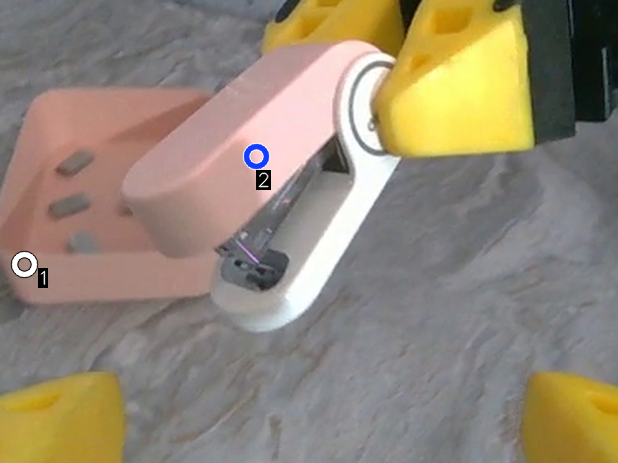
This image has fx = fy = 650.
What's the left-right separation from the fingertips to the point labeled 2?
left by 1.3 centimeters
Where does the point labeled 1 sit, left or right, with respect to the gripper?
left
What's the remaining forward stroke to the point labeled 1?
about 21.3 centimeters
